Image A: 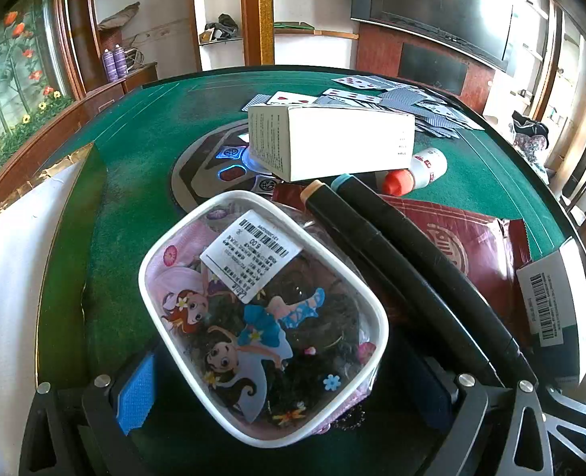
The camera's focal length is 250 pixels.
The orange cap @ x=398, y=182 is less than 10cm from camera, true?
nope

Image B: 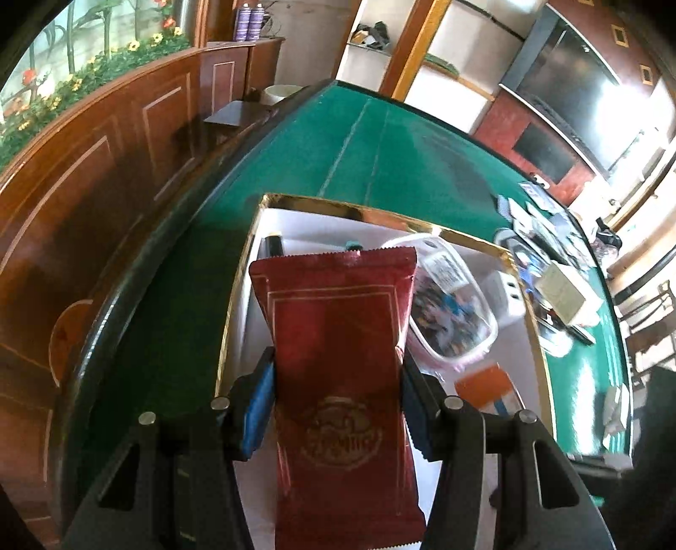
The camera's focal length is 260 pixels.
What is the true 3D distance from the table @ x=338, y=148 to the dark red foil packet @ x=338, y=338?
Around 27.0cm.

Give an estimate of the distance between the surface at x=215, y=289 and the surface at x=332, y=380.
Somewhere around 11.0cm.

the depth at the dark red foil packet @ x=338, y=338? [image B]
Roughly 10.8cm from the viewpoint.

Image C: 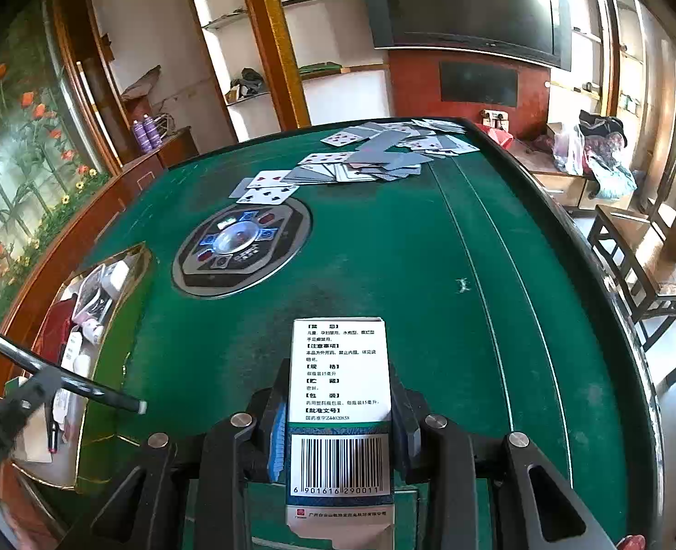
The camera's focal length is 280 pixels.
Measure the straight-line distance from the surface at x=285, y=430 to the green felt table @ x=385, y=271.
About 19.5cm, straight-line.

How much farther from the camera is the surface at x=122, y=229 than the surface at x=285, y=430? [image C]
The surface at x=122, y=229 is farther by 39.7cm.

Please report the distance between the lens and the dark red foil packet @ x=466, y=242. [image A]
Approximately 10.4cm.

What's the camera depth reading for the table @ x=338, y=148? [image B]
Close to 29.6cm.

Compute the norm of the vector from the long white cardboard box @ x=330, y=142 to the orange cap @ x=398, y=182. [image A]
I'd say 6.8cm.

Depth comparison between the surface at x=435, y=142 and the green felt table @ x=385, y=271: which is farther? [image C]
The surface at x=435, y=142 is the more distant one.

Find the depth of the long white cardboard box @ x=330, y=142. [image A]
The camera is 12.9cm from the long white cardboard box @ x=330, y=142.

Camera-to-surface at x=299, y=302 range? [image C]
Its depth is about 24.9cm.

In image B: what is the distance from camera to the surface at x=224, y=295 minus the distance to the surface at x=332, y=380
Looks like 6.2cm.

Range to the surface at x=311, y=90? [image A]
Maybe 34.8cm.

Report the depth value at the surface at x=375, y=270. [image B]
11.4cm.

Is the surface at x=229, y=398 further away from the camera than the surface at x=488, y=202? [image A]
nope

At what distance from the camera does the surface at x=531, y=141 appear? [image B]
Roughly 112.8cm.

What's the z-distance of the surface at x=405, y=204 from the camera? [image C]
About 32.8cm from the camera.

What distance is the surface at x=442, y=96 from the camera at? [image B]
It's 111.3cm away.

